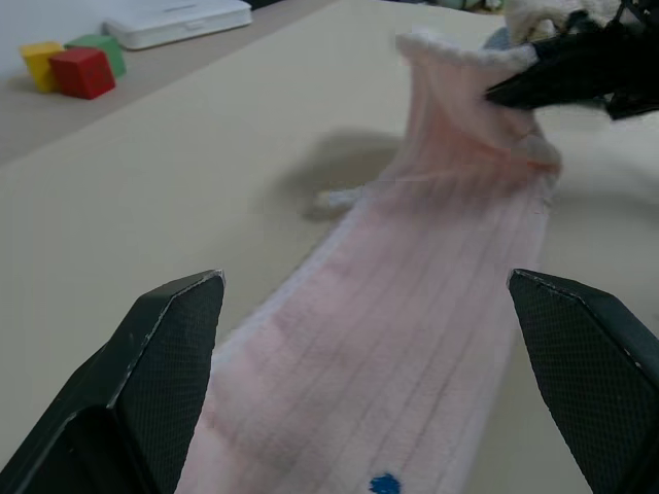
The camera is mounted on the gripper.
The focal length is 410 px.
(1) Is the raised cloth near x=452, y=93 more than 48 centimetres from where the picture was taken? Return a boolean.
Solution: false
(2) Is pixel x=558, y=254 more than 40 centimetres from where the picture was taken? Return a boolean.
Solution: false
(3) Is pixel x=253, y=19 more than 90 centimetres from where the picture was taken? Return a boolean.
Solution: false
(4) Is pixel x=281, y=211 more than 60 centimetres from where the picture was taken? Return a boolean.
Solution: false
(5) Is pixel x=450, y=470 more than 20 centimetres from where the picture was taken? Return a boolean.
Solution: false
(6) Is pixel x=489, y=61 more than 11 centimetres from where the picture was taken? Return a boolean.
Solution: true
